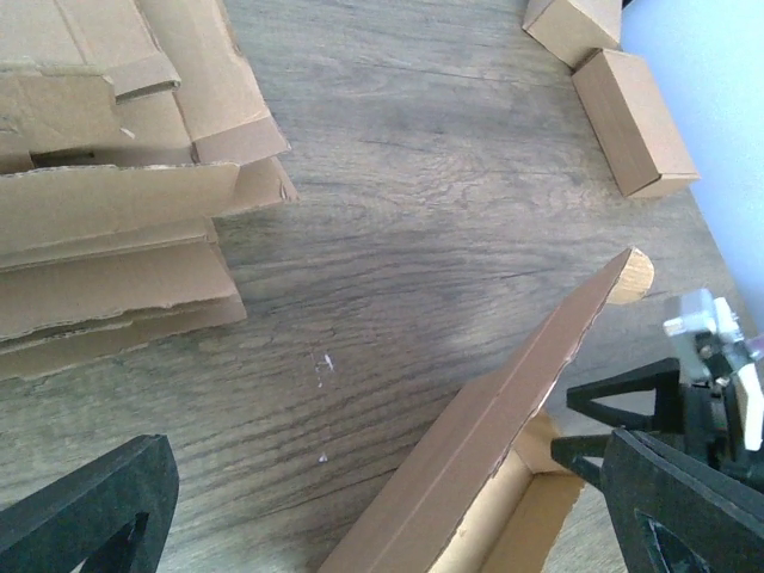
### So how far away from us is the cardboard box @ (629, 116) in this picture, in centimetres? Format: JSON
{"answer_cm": 55.5}

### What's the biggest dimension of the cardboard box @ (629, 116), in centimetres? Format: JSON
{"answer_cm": 19.5}

